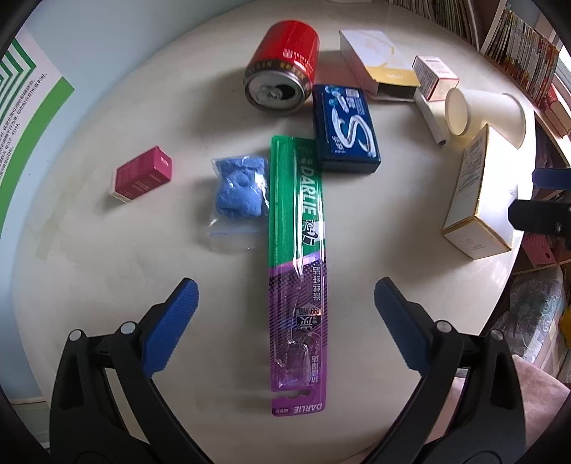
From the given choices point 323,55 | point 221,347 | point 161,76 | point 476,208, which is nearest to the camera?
point 476,208

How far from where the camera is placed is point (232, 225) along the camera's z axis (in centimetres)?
16.1

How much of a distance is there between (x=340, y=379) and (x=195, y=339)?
0.388ft

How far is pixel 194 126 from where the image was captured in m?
0.204

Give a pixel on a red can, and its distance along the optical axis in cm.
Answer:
(282,68), 13.9 cm

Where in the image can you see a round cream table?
[143, 268]

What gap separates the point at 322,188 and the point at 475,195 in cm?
12.1

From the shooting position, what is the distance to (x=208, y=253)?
0.549 feet

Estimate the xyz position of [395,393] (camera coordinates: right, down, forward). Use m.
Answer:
(0.087, 0.134, 0.123)

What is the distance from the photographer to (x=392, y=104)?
186 mm

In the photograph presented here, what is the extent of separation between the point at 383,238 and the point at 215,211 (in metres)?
0.129

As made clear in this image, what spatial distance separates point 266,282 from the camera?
15.7cm

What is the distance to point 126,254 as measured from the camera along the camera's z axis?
0.176m

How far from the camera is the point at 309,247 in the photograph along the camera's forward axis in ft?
0.505

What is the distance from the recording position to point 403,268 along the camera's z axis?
0.487 feet

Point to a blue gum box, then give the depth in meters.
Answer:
(344, 129), 0.158 meters

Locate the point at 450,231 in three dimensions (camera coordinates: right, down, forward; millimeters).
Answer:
(127, 4, 137)

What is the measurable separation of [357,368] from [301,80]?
0.744ft

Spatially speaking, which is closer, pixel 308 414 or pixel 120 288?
pixel 308 414

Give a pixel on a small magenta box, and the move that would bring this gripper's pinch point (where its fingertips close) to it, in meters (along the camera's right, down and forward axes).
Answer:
(141, 175), offset (-0.132, -0.081, 0.034)

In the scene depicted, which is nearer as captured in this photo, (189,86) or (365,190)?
(365,190)
